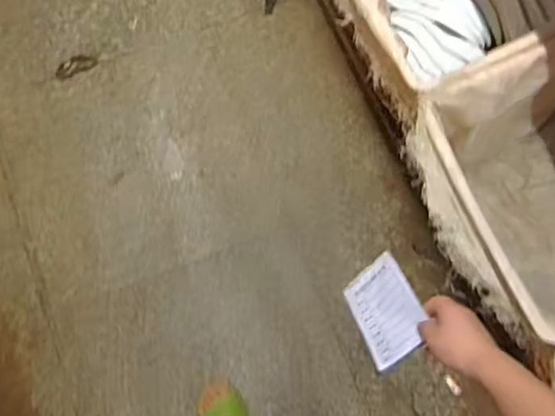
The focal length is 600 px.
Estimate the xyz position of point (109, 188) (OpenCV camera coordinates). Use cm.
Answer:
(-43.3, -5.0, 153.6)

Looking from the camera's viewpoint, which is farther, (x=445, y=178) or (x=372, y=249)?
(x=372, y=249)

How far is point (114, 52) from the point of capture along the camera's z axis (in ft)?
5.443

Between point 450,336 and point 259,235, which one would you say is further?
point 259,235

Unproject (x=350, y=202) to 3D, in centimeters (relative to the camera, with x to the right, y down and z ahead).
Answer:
(18.8, -1.5, 154.0)

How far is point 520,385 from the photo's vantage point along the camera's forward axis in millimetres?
530

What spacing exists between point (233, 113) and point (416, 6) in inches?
21.31

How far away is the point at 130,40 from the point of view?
167.2cm

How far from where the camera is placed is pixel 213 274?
148.9 cm

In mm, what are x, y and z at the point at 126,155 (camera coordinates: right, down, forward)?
(-396, -138, 1568)

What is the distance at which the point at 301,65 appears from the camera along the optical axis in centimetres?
165.7

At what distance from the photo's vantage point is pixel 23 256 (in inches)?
58.22

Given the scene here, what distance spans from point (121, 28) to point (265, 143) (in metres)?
0.539

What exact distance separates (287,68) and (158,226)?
56.7 cm

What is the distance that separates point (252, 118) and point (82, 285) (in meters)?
0.614

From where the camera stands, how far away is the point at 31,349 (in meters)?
1.429

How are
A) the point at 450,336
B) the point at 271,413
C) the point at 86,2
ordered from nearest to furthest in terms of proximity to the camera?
the point at 450,336 < the point at 271,413 < the point at 86,2

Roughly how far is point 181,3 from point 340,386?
1.139m

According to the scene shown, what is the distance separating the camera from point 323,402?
140.0 centimetres

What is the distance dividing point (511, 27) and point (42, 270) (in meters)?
1.259

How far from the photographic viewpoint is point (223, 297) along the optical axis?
1.474 m

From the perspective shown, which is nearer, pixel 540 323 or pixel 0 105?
pixel 540 323

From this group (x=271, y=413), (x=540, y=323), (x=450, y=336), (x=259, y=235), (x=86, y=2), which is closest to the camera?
(x=450, y=336)
